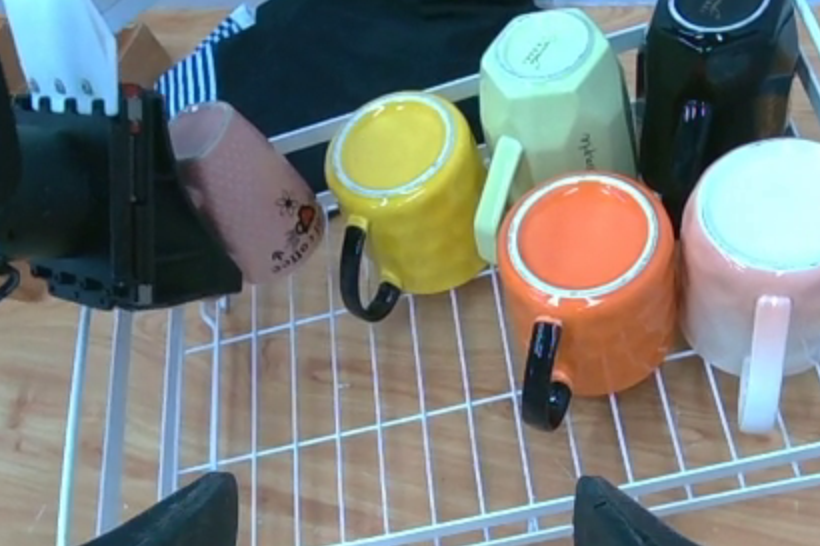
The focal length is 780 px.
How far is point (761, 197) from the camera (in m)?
0.34
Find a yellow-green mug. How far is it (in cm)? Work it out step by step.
Position in the image: (405, 159)
Edge pixels: (395, 92), (421, 293)
Size in the image = √((421 - 395)² + (293 - 92)²) = 203 px
Actual size ≈ 11.4 cm
Distance from the camera = focal length × actual size / size in the image = 780 × 11.4 / 203 = 43.8 cm
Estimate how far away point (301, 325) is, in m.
0.55
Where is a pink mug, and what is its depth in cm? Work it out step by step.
Position in the image: (783, 219)
Edge pixels: (726, 370), (818, 142)
Size in the image = √((818 - 726)² + (370 - 142)²) = 246 px
Actual size ≈ 11.6 cm
Distance from the camera = focal length × actual size / size in the image = 780 × 11.6 / 246 = 36.8 cm
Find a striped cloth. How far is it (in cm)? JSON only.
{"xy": [187, 87], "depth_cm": 67.0}
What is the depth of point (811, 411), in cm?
43.3
